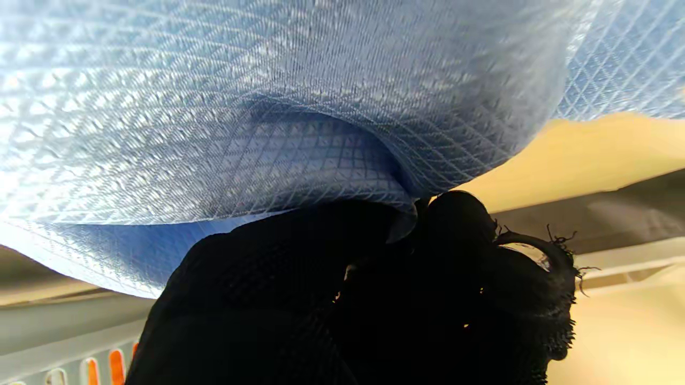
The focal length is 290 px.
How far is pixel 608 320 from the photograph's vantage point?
1.349 ft

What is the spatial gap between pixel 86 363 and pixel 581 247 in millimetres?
600

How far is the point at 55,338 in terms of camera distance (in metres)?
0.17

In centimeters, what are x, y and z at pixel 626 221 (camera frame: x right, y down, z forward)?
(45.1, 3.5, 44.4)

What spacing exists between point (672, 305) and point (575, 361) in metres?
0.16

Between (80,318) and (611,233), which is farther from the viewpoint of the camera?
(611,233)

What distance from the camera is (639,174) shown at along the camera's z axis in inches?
15.20

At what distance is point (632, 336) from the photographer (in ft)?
1.32

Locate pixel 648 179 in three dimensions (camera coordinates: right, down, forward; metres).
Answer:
(0.481, -0.029, 0.438)

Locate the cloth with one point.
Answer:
[278,107]

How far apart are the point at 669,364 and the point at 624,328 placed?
0.214 feet

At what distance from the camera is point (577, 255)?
0.44 m

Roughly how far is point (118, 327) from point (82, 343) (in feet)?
0.09

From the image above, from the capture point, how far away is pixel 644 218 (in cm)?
43.8

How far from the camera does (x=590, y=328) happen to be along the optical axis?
1.352ft

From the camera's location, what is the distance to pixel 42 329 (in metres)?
0.16

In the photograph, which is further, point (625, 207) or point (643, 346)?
point (625, 207)
